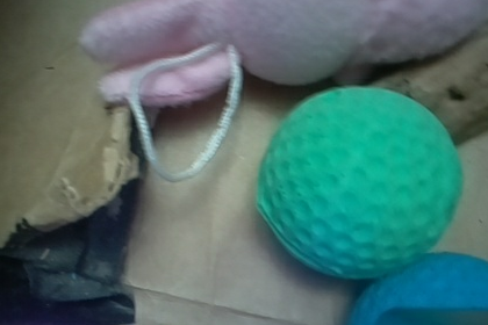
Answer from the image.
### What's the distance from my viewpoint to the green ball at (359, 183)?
About 6.8 cm

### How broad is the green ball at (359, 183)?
About 3.7 cm

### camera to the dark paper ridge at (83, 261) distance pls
About 9.4 cm

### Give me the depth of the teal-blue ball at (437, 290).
About 7.5 cm

